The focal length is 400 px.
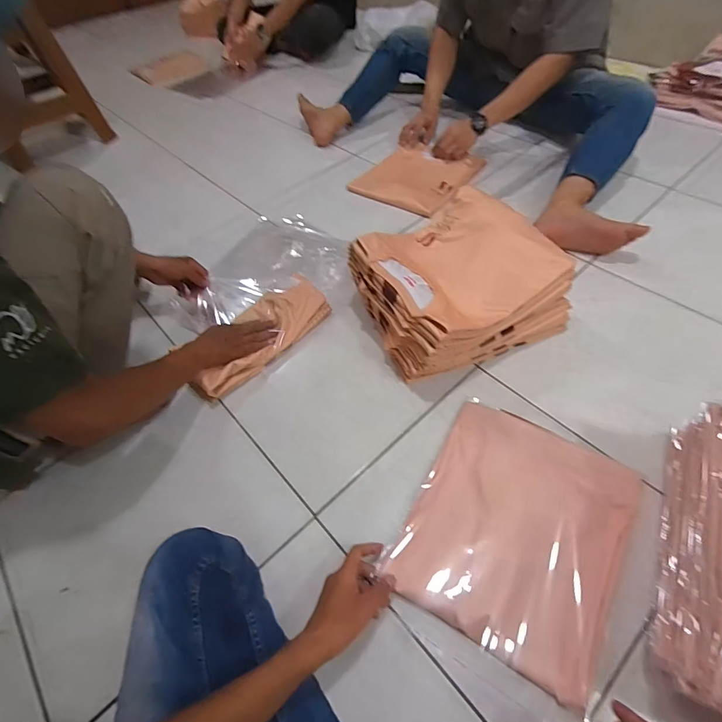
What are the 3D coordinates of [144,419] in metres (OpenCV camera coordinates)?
(-0.397, 0.107, 0.743)

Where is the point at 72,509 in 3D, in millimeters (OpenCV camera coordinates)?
(-486, 250, 681)

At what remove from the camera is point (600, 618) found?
51.7 cm

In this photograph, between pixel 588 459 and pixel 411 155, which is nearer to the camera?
pixel 588 459

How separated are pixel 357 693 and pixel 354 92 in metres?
1.543

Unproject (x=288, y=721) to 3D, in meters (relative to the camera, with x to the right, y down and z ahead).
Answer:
(-0.077, 0.383, 0.429)

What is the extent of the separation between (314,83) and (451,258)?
1.563 metres

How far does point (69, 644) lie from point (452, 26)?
1723mm

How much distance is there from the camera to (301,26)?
184.7 centimetres

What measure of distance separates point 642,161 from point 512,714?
1314 mm

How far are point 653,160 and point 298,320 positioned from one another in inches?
42.77

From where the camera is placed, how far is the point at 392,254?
747 mm

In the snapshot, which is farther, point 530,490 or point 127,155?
point 127,155

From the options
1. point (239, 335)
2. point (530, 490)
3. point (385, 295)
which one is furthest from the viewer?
point (239, 335)

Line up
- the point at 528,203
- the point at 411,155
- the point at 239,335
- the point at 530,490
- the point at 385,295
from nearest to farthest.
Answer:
the point at 530,490 → the point at 385,295 → the point at 239,335 → the point at 528,203 → the point at 411,155

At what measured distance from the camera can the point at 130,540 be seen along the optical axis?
0.652 m

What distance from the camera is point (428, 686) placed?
19.63 inches

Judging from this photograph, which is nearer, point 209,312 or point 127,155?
point 209,312

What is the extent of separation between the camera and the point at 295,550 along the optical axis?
606 millimetres

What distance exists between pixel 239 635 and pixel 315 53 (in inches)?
93.00

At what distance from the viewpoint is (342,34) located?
1.964m

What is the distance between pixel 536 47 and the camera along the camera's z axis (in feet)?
3.718

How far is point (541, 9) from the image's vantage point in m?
1.061
